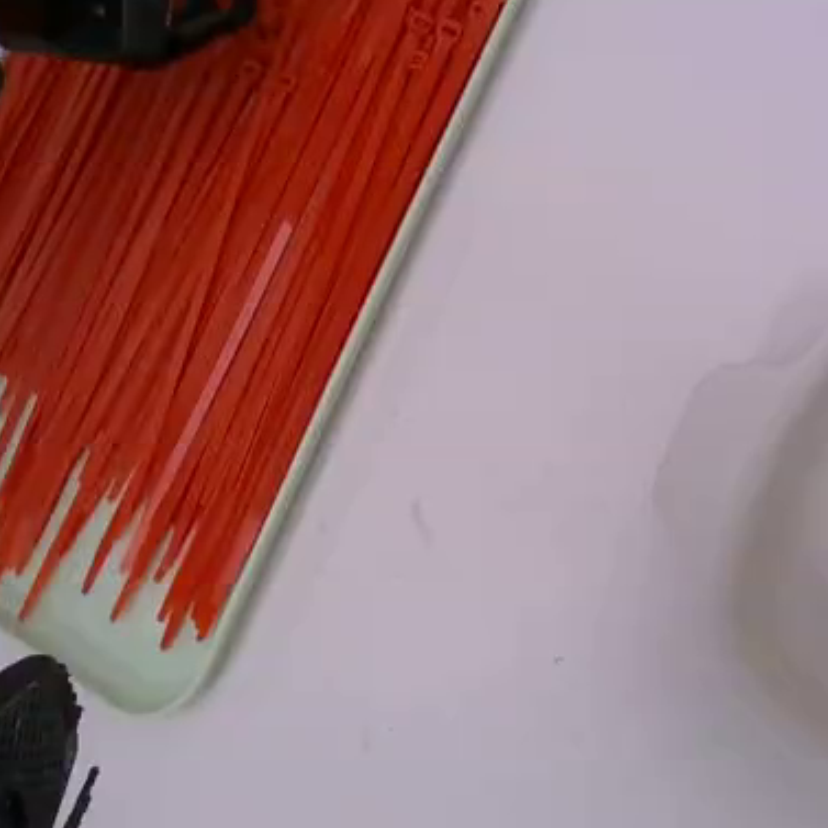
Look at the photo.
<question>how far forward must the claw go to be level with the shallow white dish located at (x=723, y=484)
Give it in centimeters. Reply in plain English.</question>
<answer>Along the tool axis, the shallow white dish located at (x=723, y=484) sits beyond the tool tip by 15.0 centimeters.</answer>
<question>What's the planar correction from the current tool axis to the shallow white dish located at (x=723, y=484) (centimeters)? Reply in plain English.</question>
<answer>Aligning the claw with the shallow white dish located at (x=723, y=484) in the end effector's frame takes 7.1 centimeters to the right and 6.8 centimeters down.</answer>
